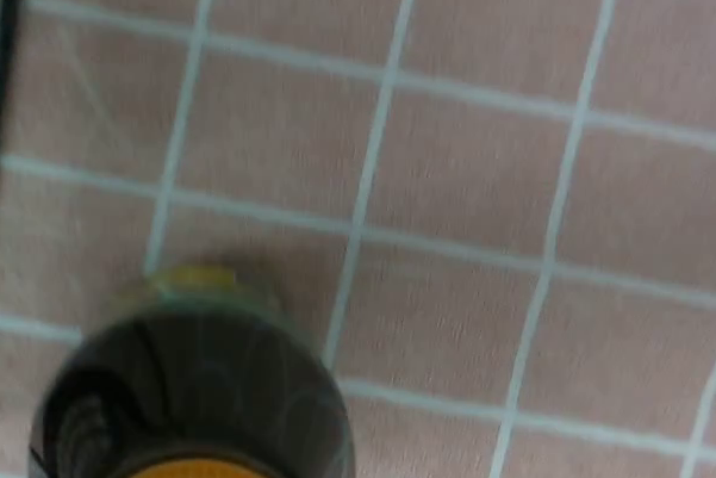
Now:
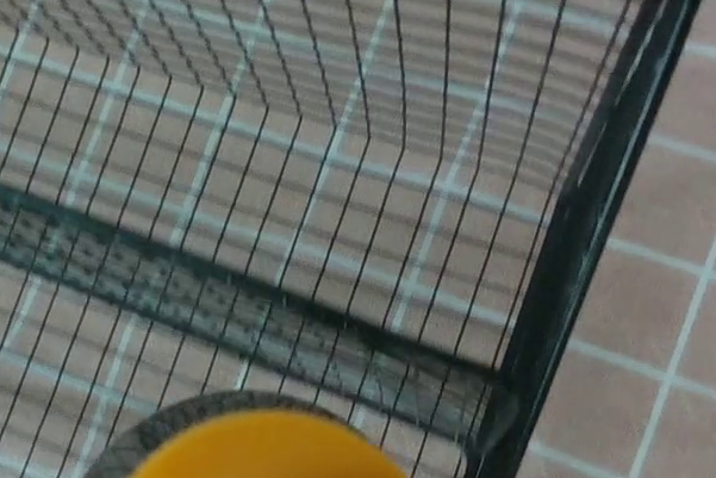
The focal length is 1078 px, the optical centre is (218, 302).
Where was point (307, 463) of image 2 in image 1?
moved
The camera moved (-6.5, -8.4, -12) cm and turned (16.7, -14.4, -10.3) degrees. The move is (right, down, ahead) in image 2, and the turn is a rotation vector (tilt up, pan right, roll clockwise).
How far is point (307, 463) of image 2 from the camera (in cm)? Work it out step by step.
Match in image 1: it moved, so can't triangulate
Depth ≈ 9.6 cm
